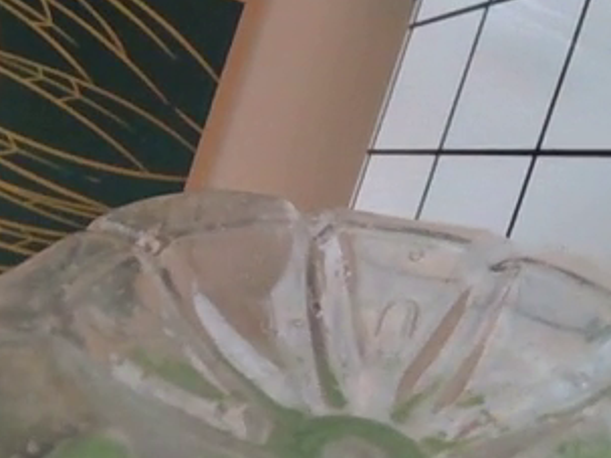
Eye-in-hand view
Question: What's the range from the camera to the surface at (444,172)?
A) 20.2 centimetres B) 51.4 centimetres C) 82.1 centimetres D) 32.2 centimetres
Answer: B

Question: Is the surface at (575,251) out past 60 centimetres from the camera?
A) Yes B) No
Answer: B

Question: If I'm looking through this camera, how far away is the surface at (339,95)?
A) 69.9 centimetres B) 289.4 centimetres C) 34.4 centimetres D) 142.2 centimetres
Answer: A

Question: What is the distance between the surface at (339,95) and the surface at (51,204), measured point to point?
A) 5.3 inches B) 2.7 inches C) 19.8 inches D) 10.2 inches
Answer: D

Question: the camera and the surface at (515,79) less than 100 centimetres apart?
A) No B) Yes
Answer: B

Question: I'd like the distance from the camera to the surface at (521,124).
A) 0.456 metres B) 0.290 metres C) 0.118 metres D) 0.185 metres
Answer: A

